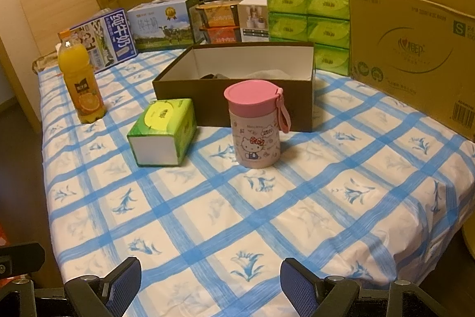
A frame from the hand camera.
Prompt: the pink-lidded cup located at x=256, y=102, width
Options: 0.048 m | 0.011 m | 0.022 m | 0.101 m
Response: 0.101 m

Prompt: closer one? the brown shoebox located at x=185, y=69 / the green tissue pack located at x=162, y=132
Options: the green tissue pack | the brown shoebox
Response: the green tissue pack

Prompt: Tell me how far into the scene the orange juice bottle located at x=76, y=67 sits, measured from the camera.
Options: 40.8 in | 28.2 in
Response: 28.2 in

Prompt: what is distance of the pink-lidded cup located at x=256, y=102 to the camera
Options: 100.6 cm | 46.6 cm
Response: 46.6 cm

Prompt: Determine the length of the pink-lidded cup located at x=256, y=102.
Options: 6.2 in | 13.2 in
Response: 6.2 in

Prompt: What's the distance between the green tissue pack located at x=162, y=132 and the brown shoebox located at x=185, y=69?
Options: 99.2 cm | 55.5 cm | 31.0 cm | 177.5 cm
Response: 31.0 cm

